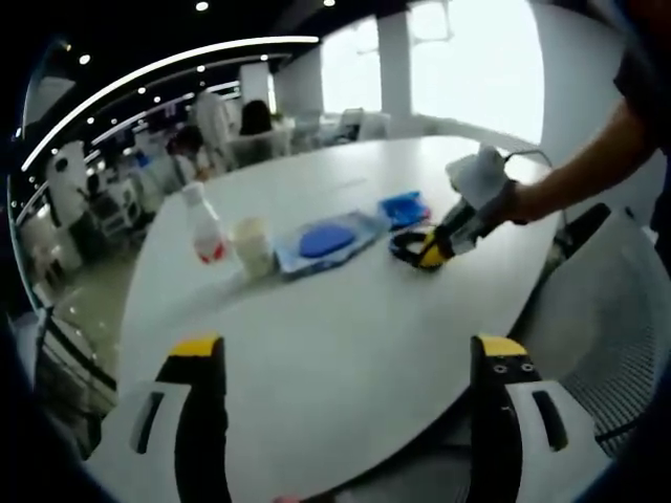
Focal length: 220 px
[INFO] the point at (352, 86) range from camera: 318 centimeters
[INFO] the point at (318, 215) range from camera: 51 centimeters
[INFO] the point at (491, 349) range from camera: 8 centimeters
